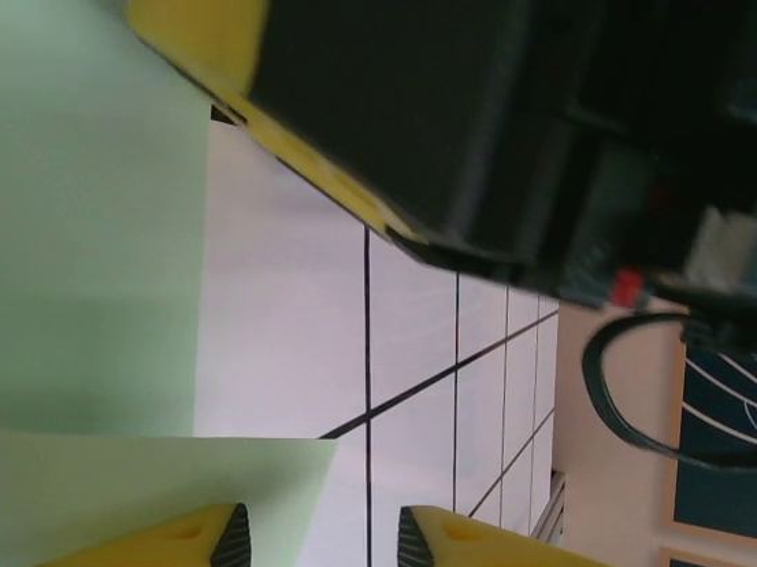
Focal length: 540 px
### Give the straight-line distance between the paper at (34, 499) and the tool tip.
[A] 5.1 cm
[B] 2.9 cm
A

